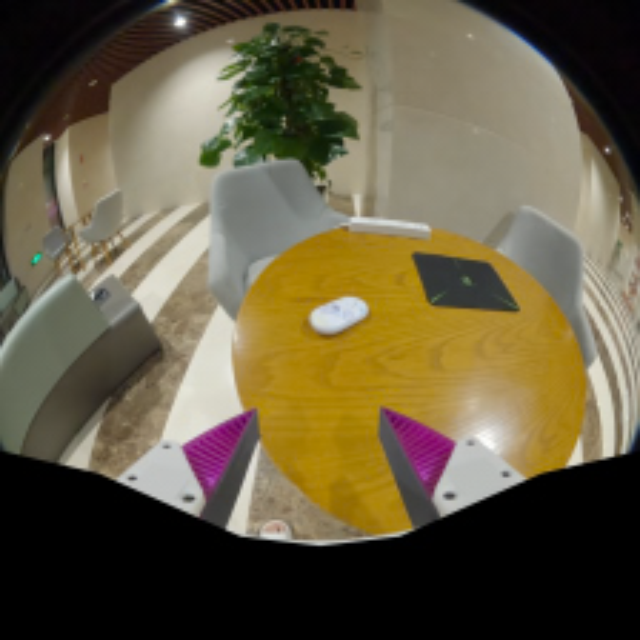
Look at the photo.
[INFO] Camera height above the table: 0.295 m
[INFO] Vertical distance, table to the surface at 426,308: 0.000 m
